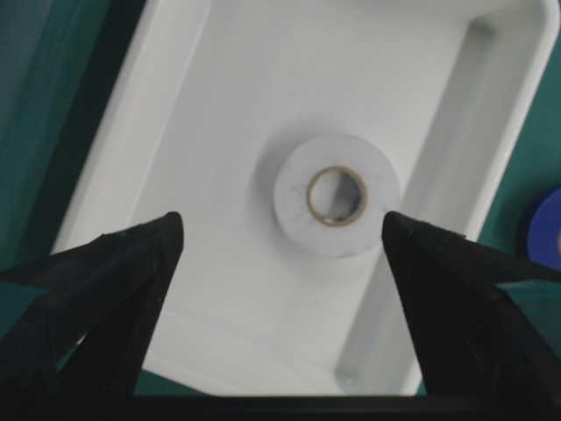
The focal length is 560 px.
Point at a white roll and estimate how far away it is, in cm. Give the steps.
Pixel: (337, 184)
Edge pixels: (307, 249), (364, 140)
Apparent size = sqrt((364 - 307)^2 + (249 - 140)^2) = 123 px
Real size ≈ 7.5 cm
Depth = focal length * real size / apparent size = 560 * 7.5 / 123 = 34.1 cm
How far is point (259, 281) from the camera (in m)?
0.362
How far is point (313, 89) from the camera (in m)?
0.357
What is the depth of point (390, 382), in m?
0.332
